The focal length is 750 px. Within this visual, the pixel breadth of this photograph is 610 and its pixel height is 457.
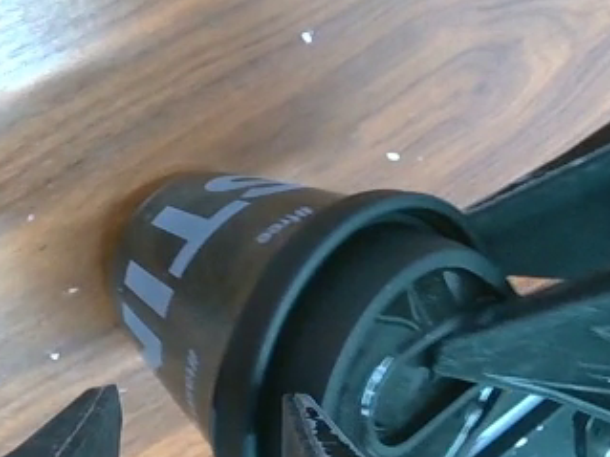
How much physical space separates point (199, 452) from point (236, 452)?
13.2cm

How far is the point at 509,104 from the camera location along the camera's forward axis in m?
0.34

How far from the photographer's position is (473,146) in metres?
0.33

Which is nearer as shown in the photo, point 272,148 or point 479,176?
point 272,148

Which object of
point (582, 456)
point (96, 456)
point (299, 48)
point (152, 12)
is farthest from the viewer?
point (582, 456)

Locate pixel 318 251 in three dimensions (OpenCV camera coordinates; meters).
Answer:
(0.003, 0.005, 0.161)

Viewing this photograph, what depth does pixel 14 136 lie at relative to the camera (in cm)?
20.8

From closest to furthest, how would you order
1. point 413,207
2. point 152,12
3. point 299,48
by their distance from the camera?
1. point 413,207
2. point 152,12
3. point 299,48

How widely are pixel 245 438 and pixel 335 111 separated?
15.3cm

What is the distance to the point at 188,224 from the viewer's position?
203 millimetres

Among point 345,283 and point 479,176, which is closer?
point 345,283

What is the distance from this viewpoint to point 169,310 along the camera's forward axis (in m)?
0.19

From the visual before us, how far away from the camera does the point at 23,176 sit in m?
0.21

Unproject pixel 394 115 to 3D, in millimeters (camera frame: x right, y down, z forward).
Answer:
(34, -43, 298)

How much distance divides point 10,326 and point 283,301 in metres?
0.11

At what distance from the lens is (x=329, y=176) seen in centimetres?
28.5

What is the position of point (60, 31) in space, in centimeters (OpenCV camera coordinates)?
(-6.9, -5.6, 20.9)

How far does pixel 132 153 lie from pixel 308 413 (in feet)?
0.43

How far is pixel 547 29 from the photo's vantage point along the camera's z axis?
13.46 inches

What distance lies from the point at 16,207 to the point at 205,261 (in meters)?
0.07

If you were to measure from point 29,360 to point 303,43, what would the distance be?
0.14m

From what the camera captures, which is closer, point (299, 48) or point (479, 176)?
point (299, 48)

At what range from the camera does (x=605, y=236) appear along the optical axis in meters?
0.20
